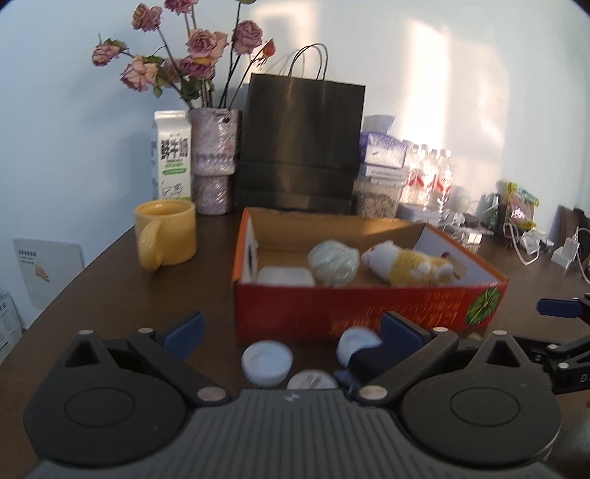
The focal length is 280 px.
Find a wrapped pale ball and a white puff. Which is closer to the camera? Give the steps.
Wrapped pale ball: at (333, 263), depth ≈ 33.7 cm
White puff: at (354, 340), depth ≈ 23.7 cm
Comparison: 23.7 < 33.7
Closer to the camera: white puff
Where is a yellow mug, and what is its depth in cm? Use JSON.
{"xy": [166, 235], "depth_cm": 35.2}
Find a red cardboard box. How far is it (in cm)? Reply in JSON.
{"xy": [369, 313], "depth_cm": 24.6}
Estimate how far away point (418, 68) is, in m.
0.59
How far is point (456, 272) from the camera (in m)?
0.37
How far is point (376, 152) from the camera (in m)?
0.55
